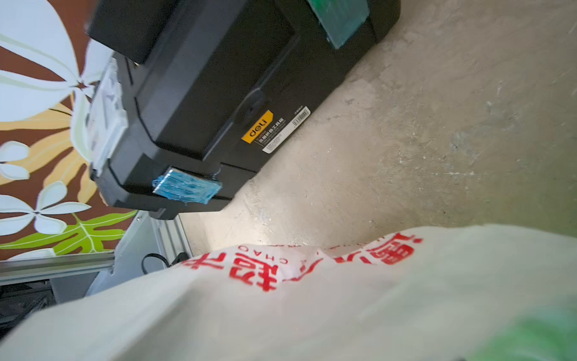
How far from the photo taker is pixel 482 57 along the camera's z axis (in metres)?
0.218

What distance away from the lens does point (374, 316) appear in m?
0.100

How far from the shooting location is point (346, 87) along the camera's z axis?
11.57 inches

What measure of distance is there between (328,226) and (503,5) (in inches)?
11.14

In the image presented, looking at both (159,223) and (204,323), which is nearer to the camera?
(204,323)

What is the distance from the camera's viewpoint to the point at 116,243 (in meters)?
0.590

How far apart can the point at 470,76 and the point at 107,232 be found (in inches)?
29.97

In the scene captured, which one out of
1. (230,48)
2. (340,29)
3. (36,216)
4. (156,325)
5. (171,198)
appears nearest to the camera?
(156,325)

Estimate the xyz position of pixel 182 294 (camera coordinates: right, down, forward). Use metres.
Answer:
(-0.048, 0.048, 0.098)

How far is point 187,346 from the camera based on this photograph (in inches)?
3.30

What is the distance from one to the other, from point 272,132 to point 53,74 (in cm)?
32.5

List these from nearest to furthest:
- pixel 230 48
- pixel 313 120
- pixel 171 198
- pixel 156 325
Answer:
pixel 156 325, pixel 230 48, pixel 171 198, pixel 313 120

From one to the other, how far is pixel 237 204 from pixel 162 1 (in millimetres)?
264

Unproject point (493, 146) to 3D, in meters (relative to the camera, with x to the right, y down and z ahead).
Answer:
(0.196, -0.030, 0.204)

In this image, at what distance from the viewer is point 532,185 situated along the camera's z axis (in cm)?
18.7

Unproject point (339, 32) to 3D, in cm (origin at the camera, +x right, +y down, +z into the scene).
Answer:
(5.1, -14.0, 21.7)

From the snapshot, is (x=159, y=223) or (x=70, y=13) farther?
(x=159, y=223)

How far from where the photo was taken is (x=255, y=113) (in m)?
0.249

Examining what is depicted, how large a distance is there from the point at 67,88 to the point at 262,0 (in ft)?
1.157

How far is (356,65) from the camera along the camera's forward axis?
29.0 centimetres

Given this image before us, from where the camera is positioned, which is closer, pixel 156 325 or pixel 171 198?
pixel 156 325

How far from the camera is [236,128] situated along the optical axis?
0.831 feet

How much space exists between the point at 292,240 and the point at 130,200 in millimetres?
207
